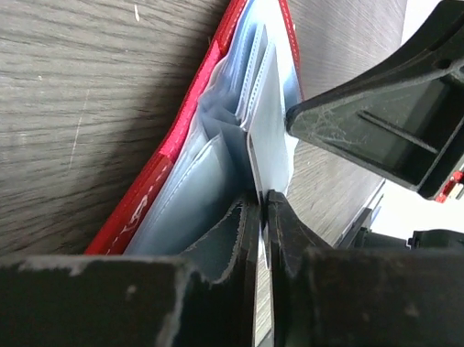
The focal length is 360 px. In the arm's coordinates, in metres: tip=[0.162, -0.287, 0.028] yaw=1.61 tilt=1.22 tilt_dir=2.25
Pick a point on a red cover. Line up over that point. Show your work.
Red cover: pixel (111, 241)
Where the gripper would land: (225, 193)
Error right in the picture ≈ -0.066 m
Error up in the picture ≈ 0.011 m (measured parallel to the ground, though from here the point appears below the landing spot)
Picture right, in the arm's axes = (cos(yaw), sin(yaw)) = (cos(1.61), sin(1.61)) = (-0.039, 0.999)
Picture up, in the arm's axes = (-sin(yaw), cos(yaw)) = (-0.999, -0.039)
Move = error right × picture right + error up × picture up = -0.066 × (-0.039, 0.999) + 0.011 × (-0.999, -0.039) = (-0.008, -0.066) m
Target = tip + move = (0.162, -0.287) + (-0.008, -0.066) = (0.154, -0.353) m
Length of the move = √((-0.008)² + (-0.066)²) = 0.066 m
Lined up before moving (within 0.02 m)? 0.066 ≥ 0.02, so no
